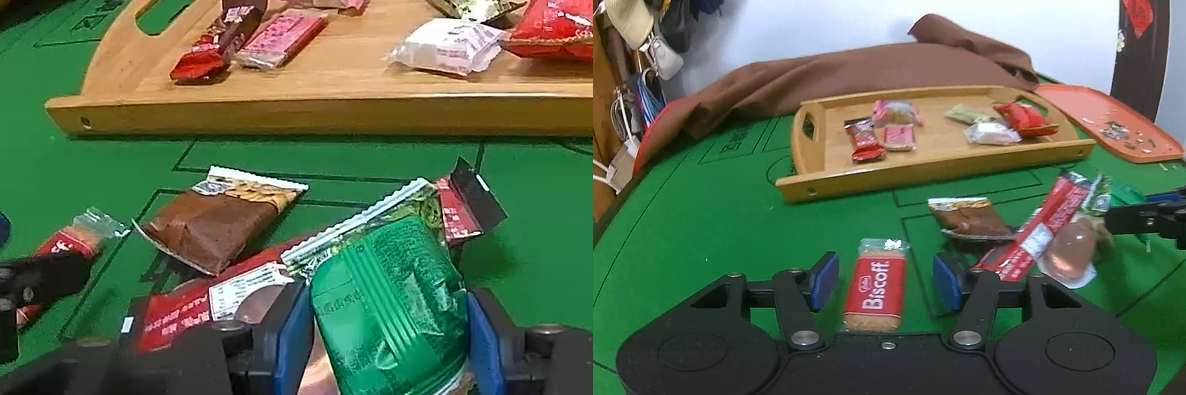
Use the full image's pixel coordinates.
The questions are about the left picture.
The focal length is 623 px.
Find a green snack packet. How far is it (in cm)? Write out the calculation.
Location: (390, 310)
Edge pixels: (324, 343), (466, 303)
Size in the image = sqrt((466 - 324)^2 + (343 - 303)^2) = 148 px
Actual size: about 3.2 cm
Distance = focal length * actual size / size in the image = 623 * 3.2 / 148 = 13.5 cm
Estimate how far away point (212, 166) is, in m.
0.311
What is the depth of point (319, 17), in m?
0.387
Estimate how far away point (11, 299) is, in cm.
17.9
